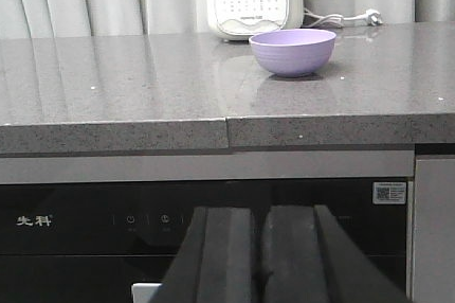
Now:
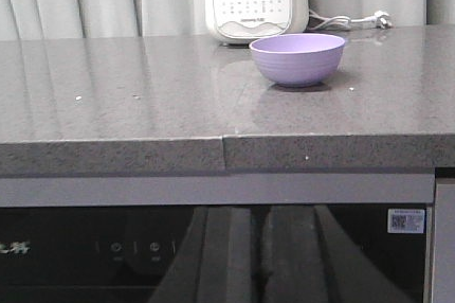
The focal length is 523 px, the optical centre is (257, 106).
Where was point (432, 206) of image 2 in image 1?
[412, 179]
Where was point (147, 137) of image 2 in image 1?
[159, 118]
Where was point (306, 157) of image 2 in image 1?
[300, 136]
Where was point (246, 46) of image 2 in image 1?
[245, 41]
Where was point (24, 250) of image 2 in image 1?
[48, 223]
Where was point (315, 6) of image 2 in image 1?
[310, 6]
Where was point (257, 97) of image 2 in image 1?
[256, 86]
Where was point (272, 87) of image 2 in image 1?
[270, 77]
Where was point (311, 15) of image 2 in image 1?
[306, 13]
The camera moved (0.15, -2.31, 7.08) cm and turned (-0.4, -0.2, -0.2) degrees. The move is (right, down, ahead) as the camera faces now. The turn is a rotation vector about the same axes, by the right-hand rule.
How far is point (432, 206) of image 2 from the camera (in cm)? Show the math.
Match in image 1: (412, 179)
Lens distortion: small
Without the rotation = (412, 179) rotated by (0.4, 0.2, 0.2) degrees = (414, 176)
Shift in y = 176 - 206 = -30 px
Pixels from centre = 176 - 106 = 70 px
Depth = (focal length * move down - pixels from centre * move ahead) / shift = (523 * (-2.31) - 70 * 7.08) / (-30) = (-1208.13 - 495.6) / (-30) = -1703.73 / (-30) = 56.8 cm
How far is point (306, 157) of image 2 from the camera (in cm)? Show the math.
Match in image 1: (300, 136)
Lens distortion: small
Without the rotation = (300, 136) rotated by (0.4, 0.2, 0.2) degrees = (302, 132)
Shift in y = 132 - 157 = -25 px
Pixels from centre = 132 - 106 = 26 px
Depth = (focal length * move down - pixels from centre * move ahead) / shift = (523 * (-2.31) - 26 * 7.08) / (-25) = (-1208.13 - 184.08) / (-25) = -1392.21 / (-25) = 55.7 cm
